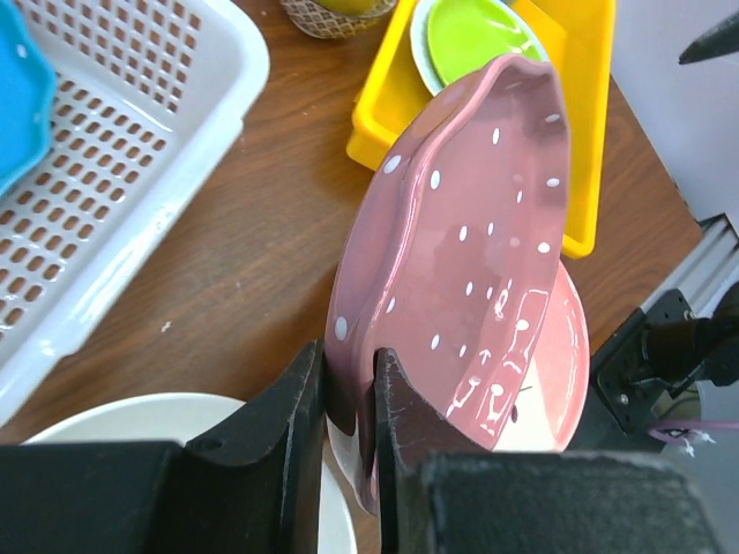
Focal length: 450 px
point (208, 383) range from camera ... 29.8cm
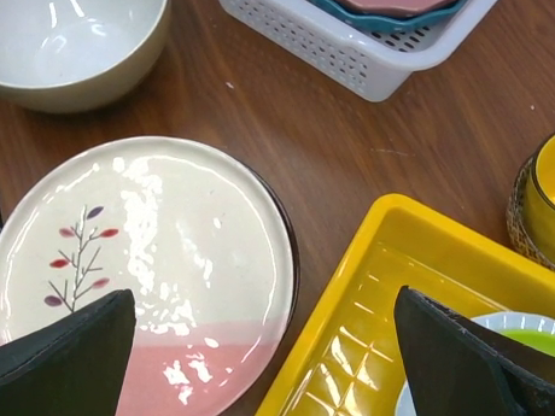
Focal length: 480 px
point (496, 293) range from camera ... 35.8cm
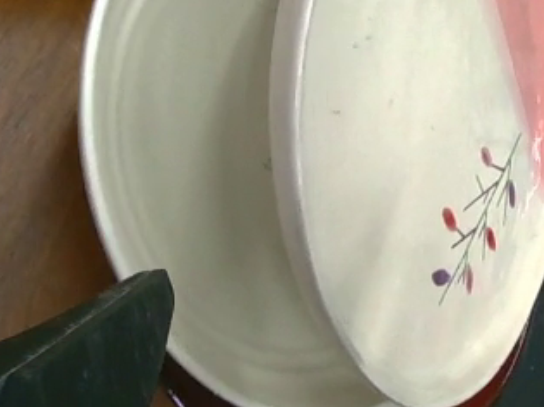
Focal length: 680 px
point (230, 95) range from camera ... 21.0cm
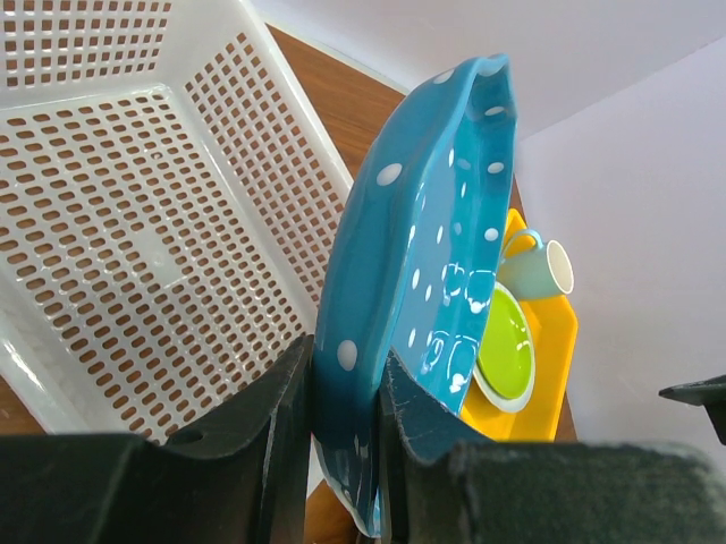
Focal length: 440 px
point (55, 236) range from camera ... 29.7cm
